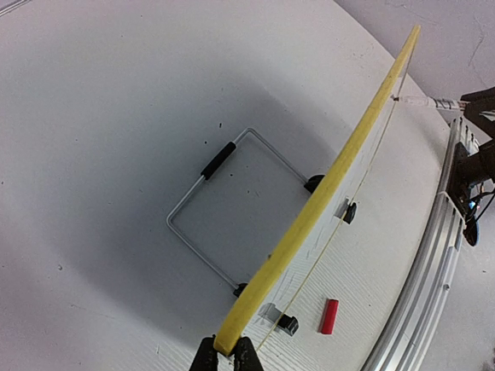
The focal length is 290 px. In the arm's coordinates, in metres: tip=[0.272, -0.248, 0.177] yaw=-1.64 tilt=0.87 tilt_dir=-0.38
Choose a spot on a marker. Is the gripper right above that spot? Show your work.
Marker: pixel (442, 104)
Spot straight below the gripper: (166, 320)
Error right in the picture: about 0.204 m
Error up in the picture: about 0.170 m
Picture right, in the arm's axes = (cos(yaw), sin(yaw)) = (cos(-1.64), sin(-1.64)) = (-0.069, -0.998)
Picture up, in the arm's axes = (-sin(yaw), cos(yaw)) = (0.998, -0.069)
Move = error right * picture right + error up * picture up = 0.204 * (-0.069, -0.998) + 0.170 * (0.998, -0.069) = (0.156, -0.215) m
Goal = tip + move = (0.272, -0.248) + (0.156, -0.215) = (0.428, -0.463) m
Distance to move = sqrt(0.156^2 + (-0.215)^2) = 0.266 m
Lined up (within 0.02 m)? 0.266 >= 0.02, so no
